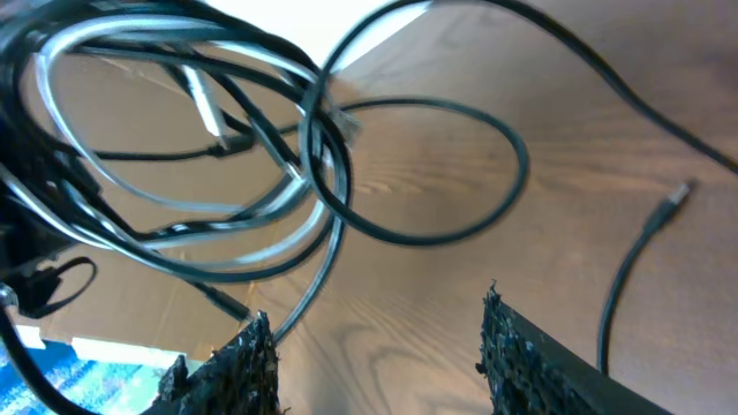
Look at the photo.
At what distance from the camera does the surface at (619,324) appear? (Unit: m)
0.239
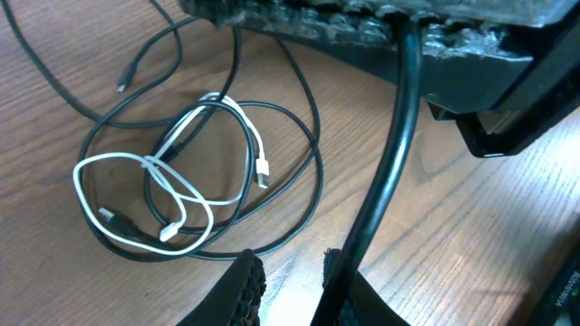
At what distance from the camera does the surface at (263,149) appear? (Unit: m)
0.288
